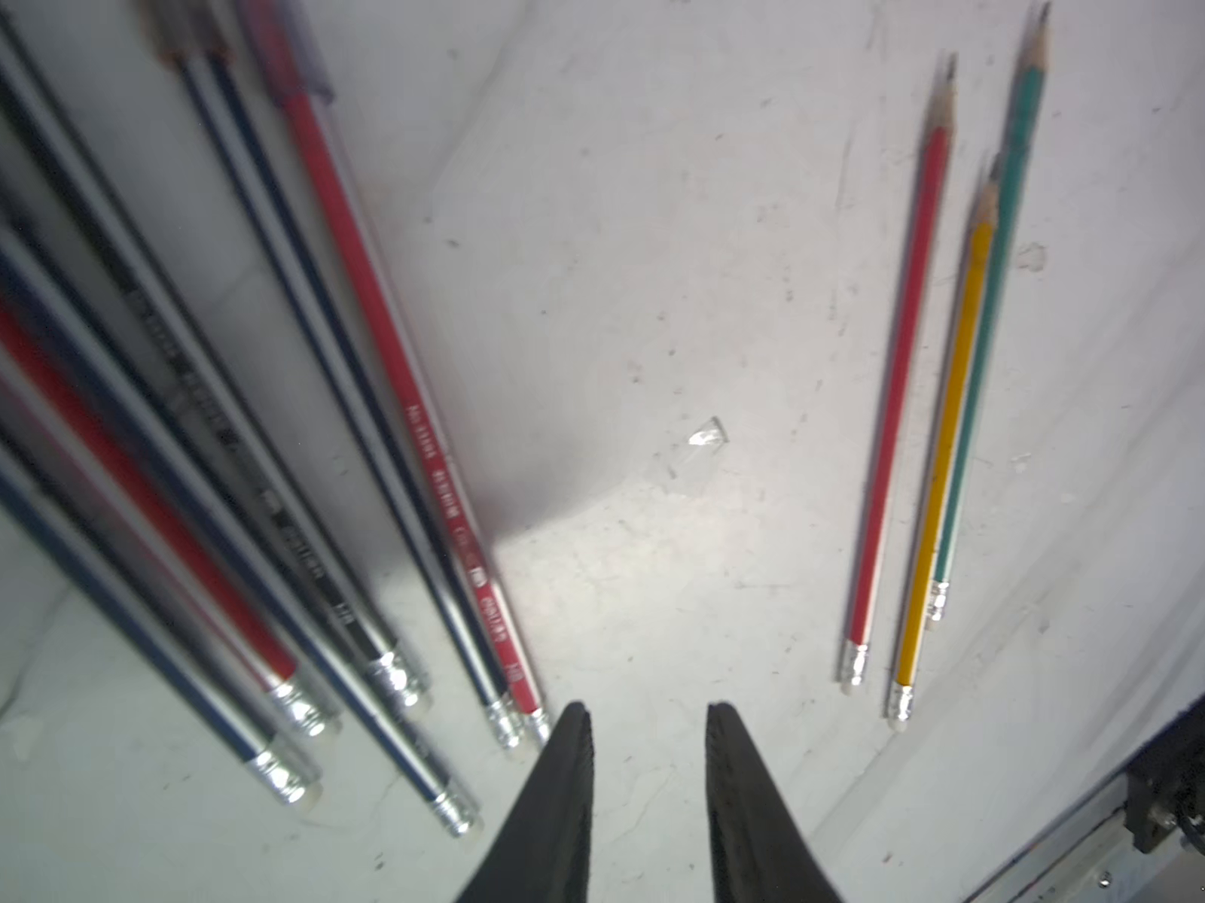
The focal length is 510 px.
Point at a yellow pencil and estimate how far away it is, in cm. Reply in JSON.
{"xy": [983, 220], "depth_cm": 15.5}
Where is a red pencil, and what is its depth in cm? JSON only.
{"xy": [943, 107], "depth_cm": 14.4}
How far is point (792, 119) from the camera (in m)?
0.13
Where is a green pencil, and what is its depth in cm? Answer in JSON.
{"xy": [1033, 67], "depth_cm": 14.9}
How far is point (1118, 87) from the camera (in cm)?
16.8
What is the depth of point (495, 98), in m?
0.10
